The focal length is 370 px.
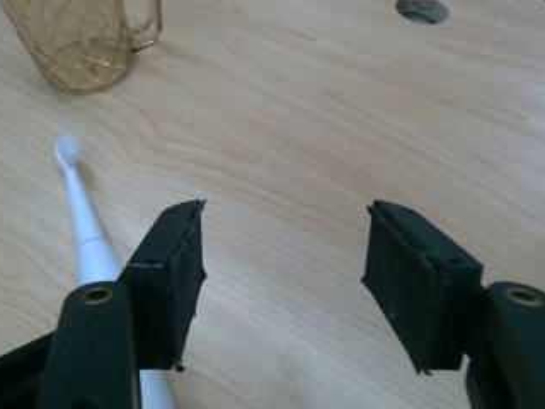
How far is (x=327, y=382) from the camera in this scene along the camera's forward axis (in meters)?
0.177

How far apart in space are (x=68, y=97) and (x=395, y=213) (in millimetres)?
263

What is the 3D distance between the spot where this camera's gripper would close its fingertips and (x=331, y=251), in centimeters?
10.8

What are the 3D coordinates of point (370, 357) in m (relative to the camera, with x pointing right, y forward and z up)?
(0.048, 0.185, -0.075)

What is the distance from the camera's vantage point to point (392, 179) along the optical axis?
0.802ft

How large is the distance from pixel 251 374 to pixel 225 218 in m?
0.087

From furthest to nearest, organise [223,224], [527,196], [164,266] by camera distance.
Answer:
[527,196] > [223,224] > [164,266]

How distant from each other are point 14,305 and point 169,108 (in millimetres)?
159

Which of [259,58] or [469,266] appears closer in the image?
[469,266]

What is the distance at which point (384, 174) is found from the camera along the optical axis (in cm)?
24.6

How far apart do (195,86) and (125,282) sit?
23.8cm

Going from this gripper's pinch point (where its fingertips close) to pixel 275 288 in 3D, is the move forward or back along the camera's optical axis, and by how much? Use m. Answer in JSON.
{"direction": "forward", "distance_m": 0.087}

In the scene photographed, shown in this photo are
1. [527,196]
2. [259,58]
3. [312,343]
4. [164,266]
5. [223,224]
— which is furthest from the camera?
[259,58]

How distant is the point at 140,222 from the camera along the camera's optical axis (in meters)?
0.215

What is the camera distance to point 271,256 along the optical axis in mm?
210

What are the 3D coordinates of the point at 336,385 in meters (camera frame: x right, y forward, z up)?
(0.030, 0.177, -0.086)

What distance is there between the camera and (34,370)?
0.062 metres

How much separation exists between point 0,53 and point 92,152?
0.142 metres

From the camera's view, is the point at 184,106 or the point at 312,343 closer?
the point at 312,343

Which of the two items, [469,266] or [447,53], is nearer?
[469,266]

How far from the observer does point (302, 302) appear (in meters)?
0.197

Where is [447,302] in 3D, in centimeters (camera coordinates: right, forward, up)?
(3.3, 7.2, -1.9)

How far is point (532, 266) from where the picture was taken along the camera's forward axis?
0.218m

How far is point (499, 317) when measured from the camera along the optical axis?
6.4 centimetres

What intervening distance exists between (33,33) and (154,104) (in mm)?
86

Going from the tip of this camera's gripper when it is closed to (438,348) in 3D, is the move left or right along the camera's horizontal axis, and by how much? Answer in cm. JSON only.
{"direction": "right", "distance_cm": 3.0}

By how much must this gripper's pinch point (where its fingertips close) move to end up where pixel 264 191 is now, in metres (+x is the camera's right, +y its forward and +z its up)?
(-0.008, 0.121, 0.014)
